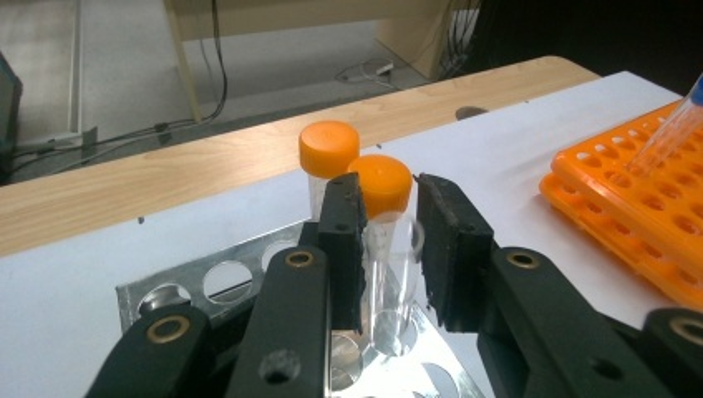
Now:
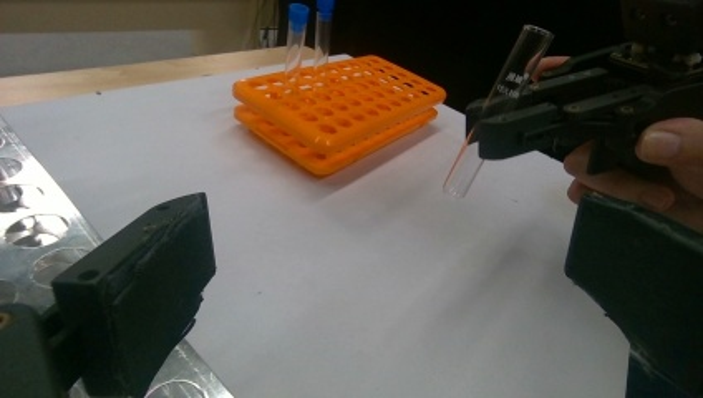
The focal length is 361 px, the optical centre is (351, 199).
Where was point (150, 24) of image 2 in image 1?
[349, 16]
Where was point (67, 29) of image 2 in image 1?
[283, 26]
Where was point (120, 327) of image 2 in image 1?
on the gripper
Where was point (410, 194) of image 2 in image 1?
out of view
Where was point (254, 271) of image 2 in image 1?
out of view
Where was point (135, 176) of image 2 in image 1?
hidden
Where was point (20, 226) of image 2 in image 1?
out of view
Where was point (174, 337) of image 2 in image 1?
on the gripper
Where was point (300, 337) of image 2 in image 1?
out of view
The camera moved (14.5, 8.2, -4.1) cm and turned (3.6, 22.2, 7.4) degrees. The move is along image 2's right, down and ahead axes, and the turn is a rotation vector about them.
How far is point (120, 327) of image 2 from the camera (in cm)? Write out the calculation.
In image 1: it moves with the camera, so can't triangulate
Estimated depth ≈ 5.7 cm
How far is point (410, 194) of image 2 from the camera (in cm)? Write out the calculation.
In image 1: out of view, so can't triangulate
Estimated depth ≈ 34.8 cm
